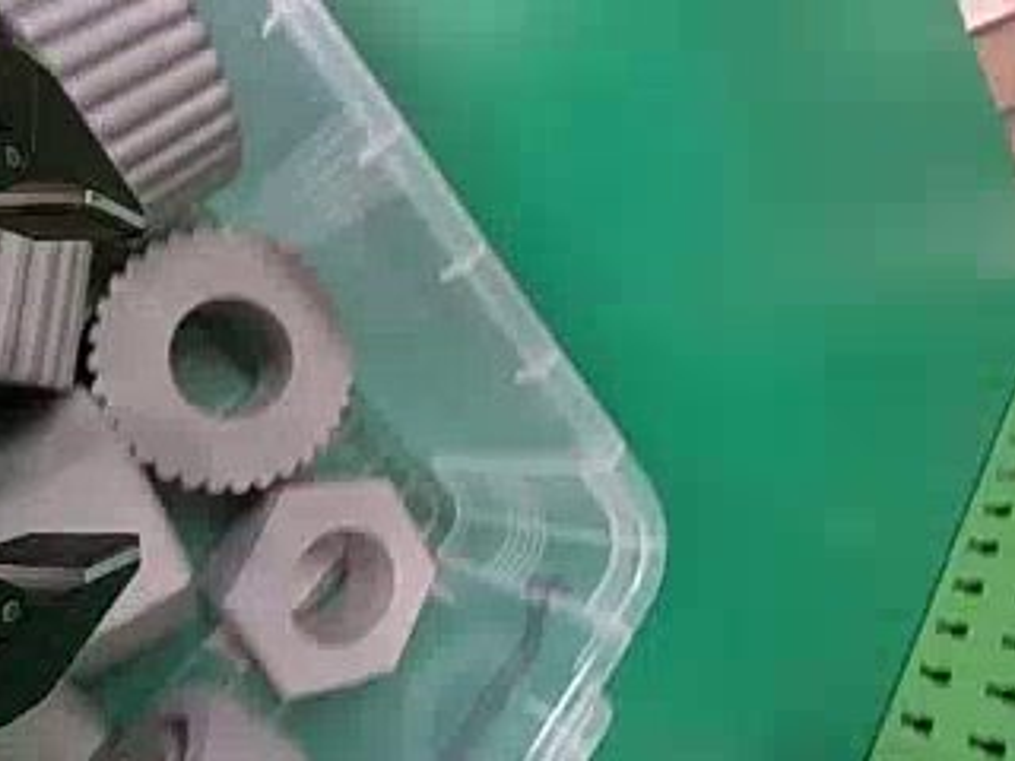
Q1. Measure the width of the hex nut located at (325,642) from the image. (Unit: inches) Answer in a sentence.
A1. Width-wise, the hex nut located at (325,642) comes in at 3.4 inches.

